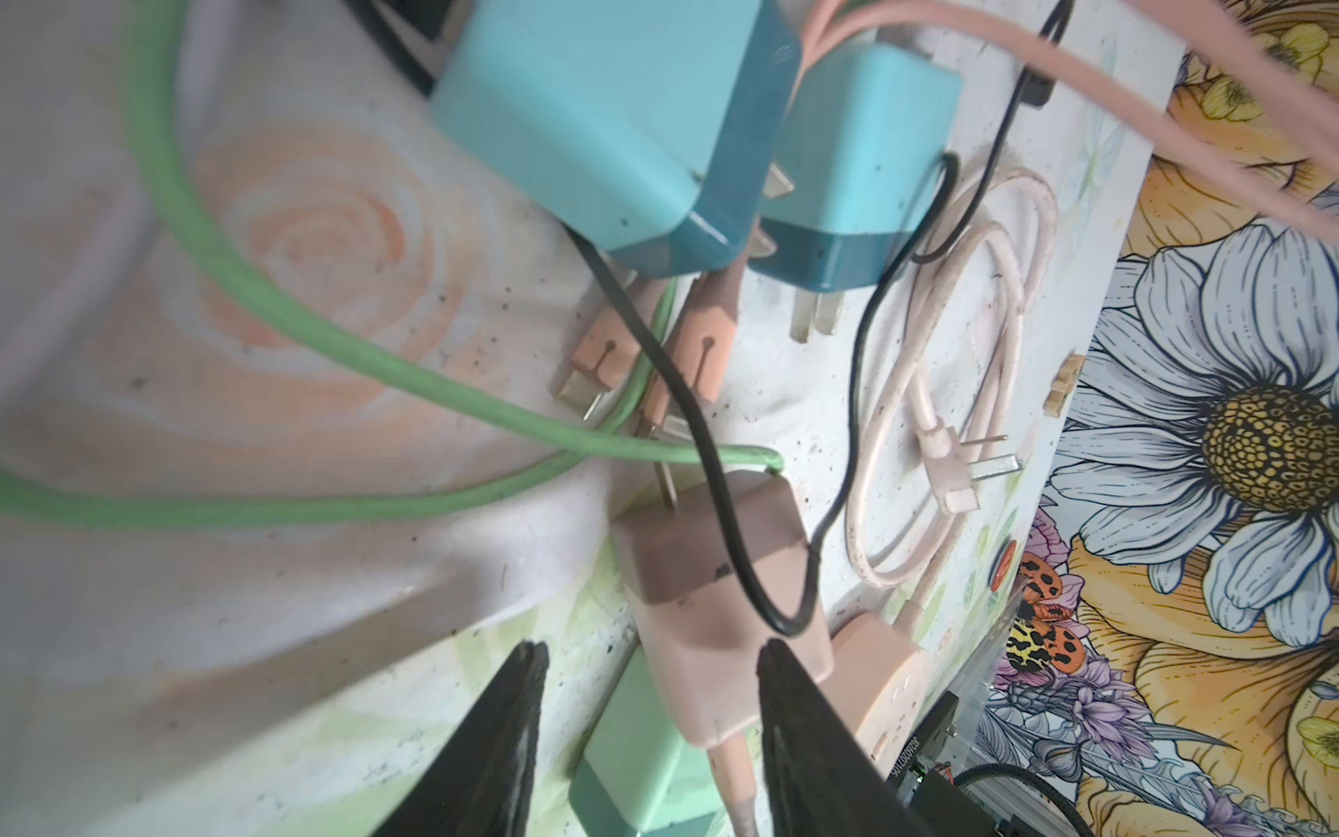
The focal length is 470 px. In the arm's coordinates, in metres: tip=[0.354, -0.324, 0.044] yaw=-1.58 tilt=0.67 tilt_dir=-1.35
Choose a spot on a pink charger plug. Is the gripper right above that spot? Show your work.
Pink charger plug: at (716, 602)
Going straight down, the gripper lands at: (573, 589)
Gap right in the image ≈ 0.019 m
Gap up in the image ≈ 0.006 m (as if seen from straight overhead; perspective puts the point's pixel below the landing spot)
Image right, in the arm's axes = (cos(yaw), sin(yaw)) = (cos(-1.58), sin(-1.58)) = (-0.009, -1.000)
Image up, in the arm's axes = (-sin(yaw), cos(yaw)) = (1.000, -0.009)
Move = gap right * image right + gap up * image up = 0.019 * (-0.009, -1.000) + 0.006 * (1.000, -0.009) = (0.006, -0.019) m
Goal = tip + move = (0.354, -0.324) + (0.006, -0.019) = (0.360, -0.343) m
Length of the move = sqrt(0.006^2 + (-0.019)^2) = 0.01992 m
Lined up (within 0.02 m)? 0.01992 < 0.02, so yes
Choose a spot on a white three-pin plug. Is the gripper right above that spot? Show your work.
White three-pin plug: at (949, 464)
Going straight down, the gripper lands at: (573, 589)
Gap right in the image ≈ 0.172 m
Gap up in the image ≈ -0.010 m (as if seen from straight overhead; perspective puts the point's pixel above the landing spot)
Image right, in the arm's axes = (cos(yaw), sin(yaw)) = (cos(-1.58), sin(-1.58)) = (-0.009, -1.000)
Image up, in the arm's axes = (-sin(yaw), cos(yaw)) = (1.000, -0.009)
Move = gap right * image right + gap up * image up = 0.172 * (-0.009, -1.000) + (-0.010) * (1.000, -0.009) = (-0.012, -0.172) m
Goal = tip + move = (0.354, -0.324) + (-0.012, -0.172) = (0.342, -0.496) m
Length of the move = sqrt((-0.012)^2 + (-0.172)^2) = 0.172 m
Lined up (within 0.02 m)? 0.172 >= 0.02, so no
